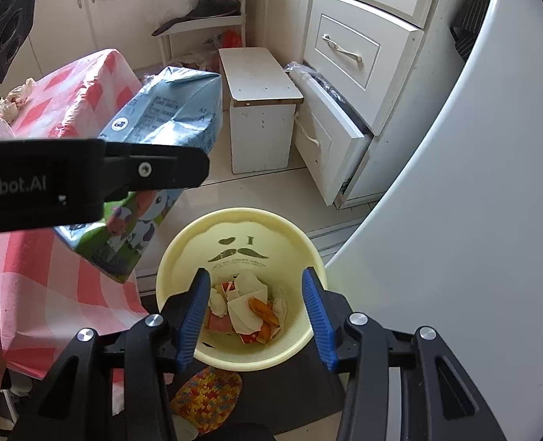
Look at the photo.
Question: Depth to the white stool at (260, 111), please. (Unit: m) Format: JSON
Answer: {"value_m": 0.530}

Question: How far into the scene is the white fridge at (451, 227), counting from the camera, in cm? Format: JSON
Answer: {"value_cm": 13.8}

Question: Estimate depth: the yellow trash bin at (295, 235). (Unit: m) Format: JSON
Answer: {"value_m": 0.328}

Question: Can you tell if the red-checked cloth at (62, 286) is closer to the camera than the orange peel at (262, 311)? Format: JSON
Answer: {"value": true}

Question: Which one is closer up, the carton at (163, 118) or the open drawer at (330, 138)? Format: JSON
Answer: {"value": "carton"}

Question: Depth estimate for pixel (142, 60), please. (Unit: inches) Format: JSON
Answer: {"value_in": 33.7}

